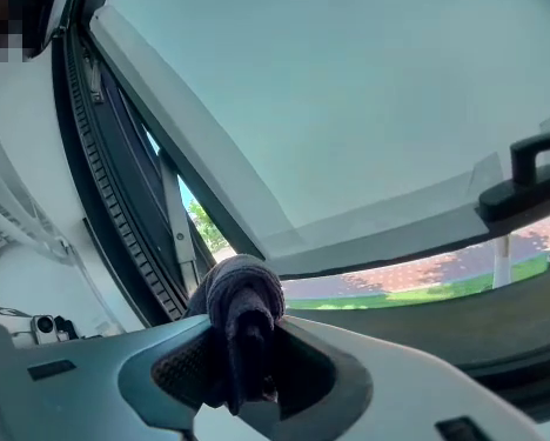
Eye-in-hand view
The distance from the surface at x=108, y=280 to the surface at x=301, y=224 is 292.2 centimeters.
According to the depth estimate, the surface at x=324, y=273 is 24.1 centimeters from the camera.
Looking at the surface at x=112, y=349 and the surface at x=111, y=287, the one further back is the surface at x=111, y=287.
